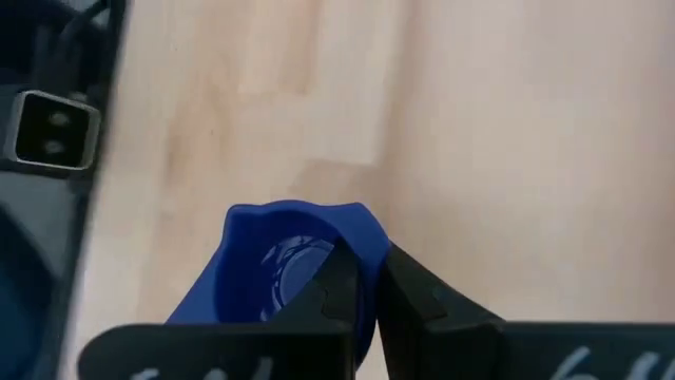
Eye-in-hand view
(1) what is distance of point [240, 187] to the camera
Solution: 20.1 centimetres
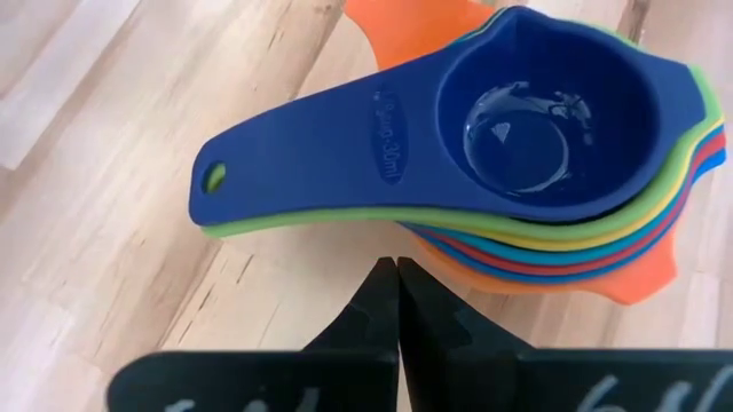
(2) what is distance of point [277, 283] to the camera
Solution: 16.0 centimetres
